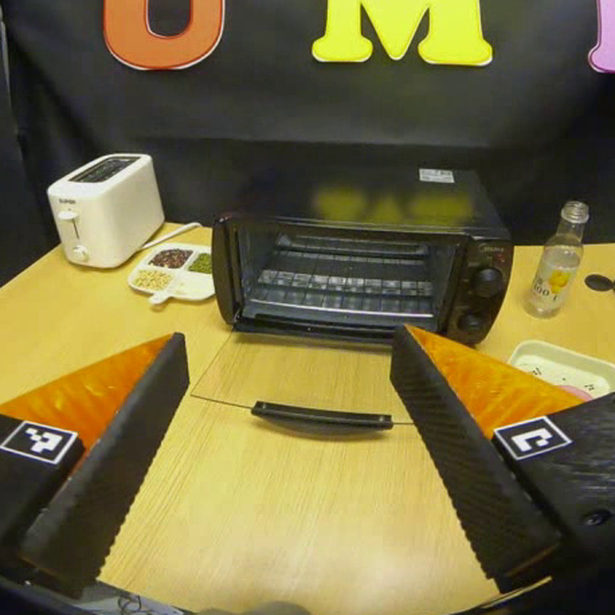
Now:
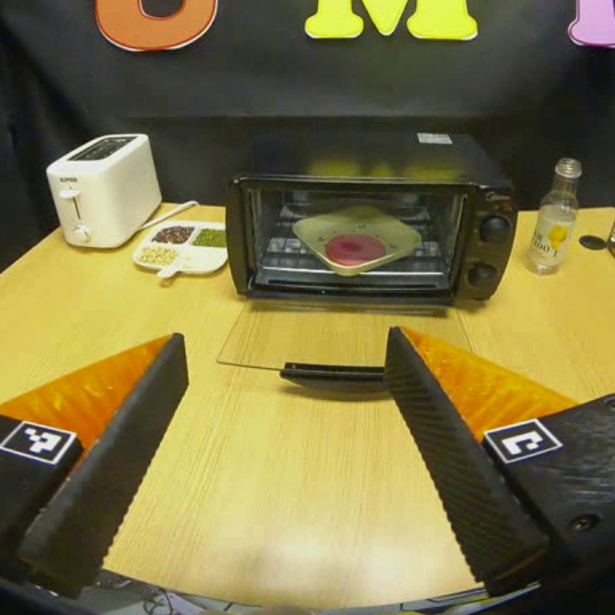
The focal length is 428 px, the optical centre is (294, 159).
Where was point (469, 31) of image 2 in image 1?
[483, 56]
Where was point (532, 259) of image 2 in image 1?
[531, 302]
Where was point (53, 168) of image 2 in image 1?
[53, 189]
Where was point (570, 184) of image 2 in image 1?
[575, 228]
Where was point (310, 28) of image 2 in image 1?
[318, 51]
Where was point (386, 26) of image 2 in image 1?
[396, 50]
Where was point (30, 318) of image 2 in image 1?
[25, 336]
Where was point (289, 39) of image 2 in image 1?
[296, 62]
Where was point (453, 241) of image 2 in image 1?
[444, 288]
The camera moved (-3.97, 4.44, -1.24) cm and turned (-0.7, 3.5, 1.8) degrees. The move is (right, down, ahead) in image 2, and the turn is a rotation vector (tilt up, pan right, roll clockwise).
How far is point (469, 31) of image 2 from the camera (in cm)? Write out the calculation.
Match in image 1: (483, 56)
Lens distortion: too large to triangulate
Depth by eye ≈ 74.9 cm
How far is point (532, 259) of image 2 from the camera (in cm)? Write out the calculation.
Match in image 1: (531, 302)
Lens distortion: too large to triangulate
Depth by eye ≈ 53.1 cm
